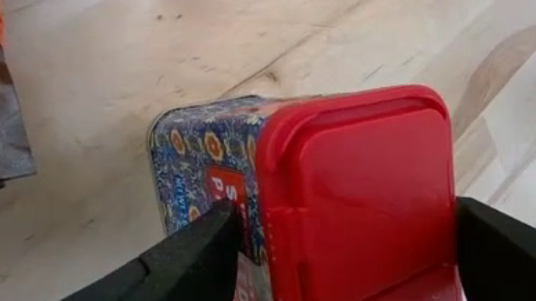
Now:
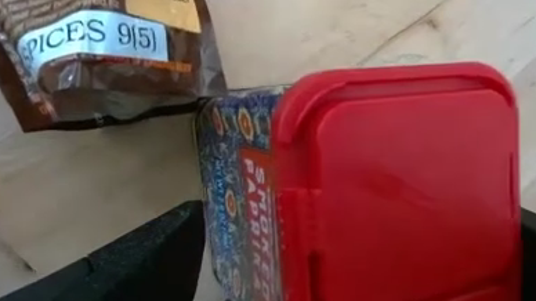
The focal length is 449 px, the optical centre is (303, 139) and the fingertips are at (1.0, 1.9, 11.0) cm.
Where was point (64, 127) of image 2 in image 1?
out of view
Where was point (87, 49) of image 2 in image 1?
out of view
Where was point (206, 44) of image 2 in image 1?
[6, 115]
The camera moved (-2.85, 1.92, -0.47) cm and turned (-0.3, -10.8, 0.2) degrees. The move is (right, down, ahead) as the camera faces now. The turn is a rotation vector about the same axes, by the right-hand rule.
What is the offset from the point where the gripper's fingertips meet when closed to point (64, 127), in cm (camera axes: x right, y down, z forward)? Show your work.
Same point in image 1: out of view, so can't triangulate
Depth by eye ≈ 11.6 cm
Right of the camera = (x - centre x) × depth / focal length = (64 - 303) × 11.6 / 449 = -6.2 cm
Down from the camera = (y - centre y) × depth / focal length = (127 - 139) × 11.6 / 449 = -0.3 cm
From the fingertips = (right, down, depth) - fingertips = (-6.2, -0.3, 11.6) - (1.0, 1.9, 11.0) = (-7.2, -2.2, 0.6) cm
Between the fingers? no
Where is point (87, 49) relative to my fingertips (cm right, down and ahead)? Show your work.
Same point in image 1: out of view, so can't triangulate
Depth by eye ≈ 9.2 cm
Right of the camera = (x - centre x) × depth / focal length = (87 - 303) × 9.2 / 449 = -4.4 cm
Down from the camera = (y - centre y) × depth / focal length = (49 - 139) × 9.2 / 449 = -1.8 cm
From the fingertips = (right, down, depth) - fingertips = (-4.4, -1.8, 9.2) - (1.0, 1.9, 11.0) = (-5.4, -3.7, -1.8) cm
Between the fingers? no
